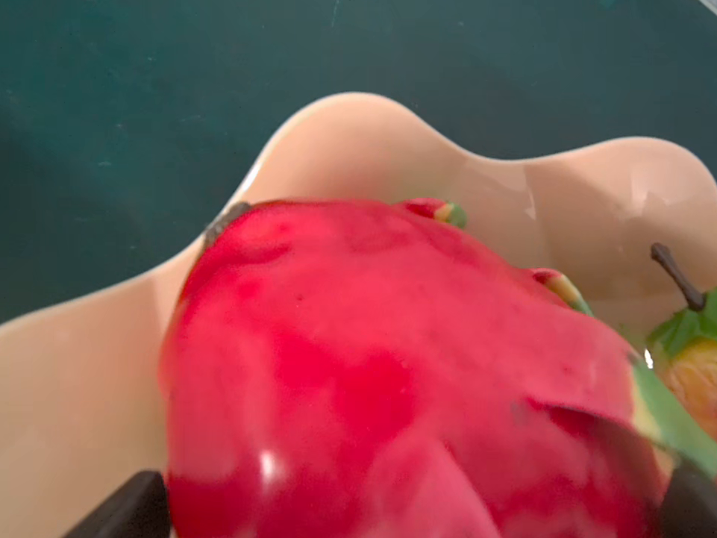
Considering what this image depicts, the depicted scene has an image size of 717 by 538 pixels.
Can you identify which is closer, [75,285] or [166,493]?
[166,493]

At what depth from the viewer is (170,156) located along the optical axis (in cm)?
17.4

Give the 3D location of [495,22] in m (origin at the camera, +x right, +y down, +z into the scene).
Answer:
(0.055, -0.092, 0.187)

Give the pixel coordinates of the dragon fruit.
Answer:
(373,338)

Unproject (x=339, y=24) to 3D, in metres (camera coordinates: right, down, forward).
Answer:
(-0.007, -0.086, 0.181)

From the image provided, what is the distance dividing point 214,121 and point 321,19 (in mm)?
53

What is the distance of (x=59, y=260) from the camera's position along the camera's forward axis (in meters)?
0.171

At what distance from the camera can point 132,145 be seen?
0.568 ft

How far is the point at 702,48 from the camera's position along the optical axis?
0.197 m

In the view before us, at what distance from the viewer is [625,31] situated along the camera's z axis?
193 mm

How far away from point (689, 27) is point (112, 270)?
0.803ft

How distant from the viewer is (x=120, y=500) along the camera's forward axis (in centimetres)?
9.2

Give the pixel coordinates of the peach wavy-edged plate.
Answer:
(24,400)

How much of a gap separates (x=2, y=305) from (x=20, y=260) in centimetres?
1.4

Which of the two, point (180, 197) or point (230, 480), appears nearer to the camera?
point (230, 480)

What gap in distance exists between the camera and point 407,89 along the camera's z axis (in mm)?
183

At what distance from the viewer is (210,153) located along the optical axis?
17.6cm

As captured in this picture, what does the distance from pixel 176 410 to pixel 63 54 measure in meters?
0.141
